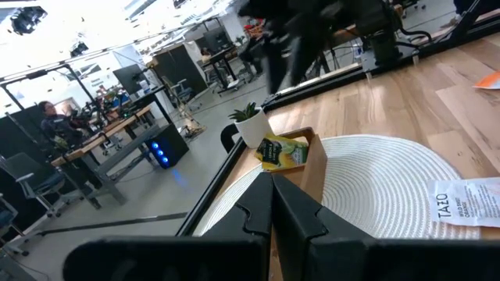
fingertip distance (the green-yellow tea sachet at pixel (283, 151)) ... 30.1 cm.
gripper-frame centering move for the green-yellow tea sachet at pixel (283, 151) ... Right: 3.9 cm; down: 9.6 cm.
